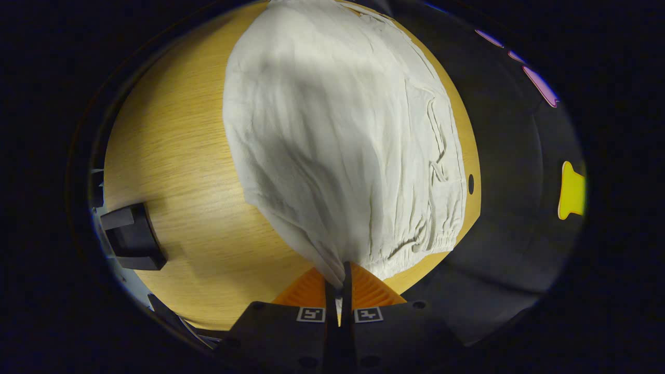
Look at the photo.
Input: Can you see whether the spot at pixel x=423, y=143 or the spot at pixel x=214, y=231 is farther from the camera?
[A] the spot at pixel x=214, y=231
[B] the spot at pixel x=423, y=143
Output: [B] the spot at pixel x=423, y=143
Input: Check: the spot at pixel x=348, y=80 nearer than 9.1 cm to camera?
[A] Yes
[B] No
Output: [B] No
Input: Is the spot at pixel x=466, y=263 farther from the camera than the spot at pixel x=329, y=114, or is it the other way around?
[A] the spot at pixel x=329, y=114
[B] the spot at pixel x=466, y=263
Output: [B] the spot at pixel x=466, y=263
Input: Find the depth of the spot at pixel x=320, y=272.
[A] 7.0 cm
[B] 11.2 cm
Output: [B] 11.2 cm
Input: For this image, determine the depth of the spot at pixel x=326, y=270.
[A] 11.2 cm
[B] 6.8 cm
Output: [A] 11.2 cm
